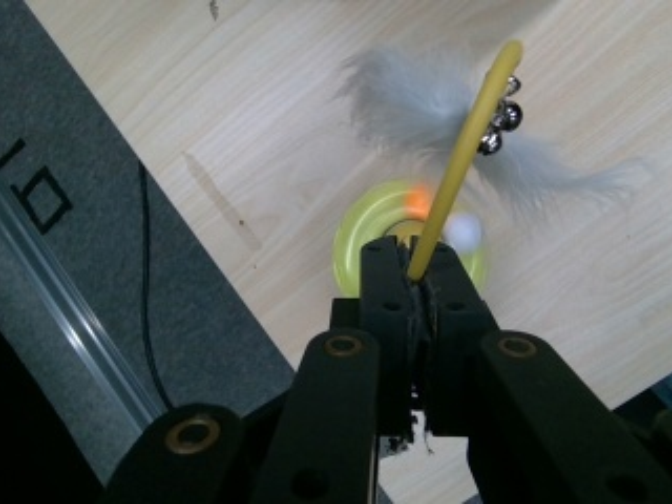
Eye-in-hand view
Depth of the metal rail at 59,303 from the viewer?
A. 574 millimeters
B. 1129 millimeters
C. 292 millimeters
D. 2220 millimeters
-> B
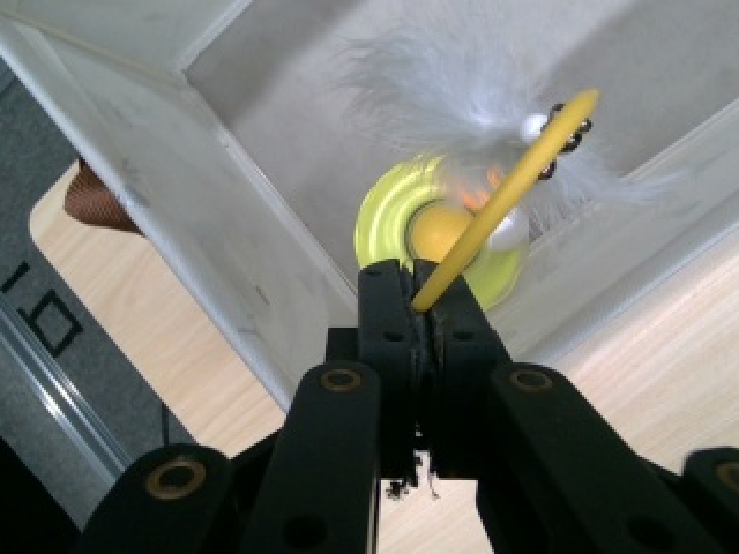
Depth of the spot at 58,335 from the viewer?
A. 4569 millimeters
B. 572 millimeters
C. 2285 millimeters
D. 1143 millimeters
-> D
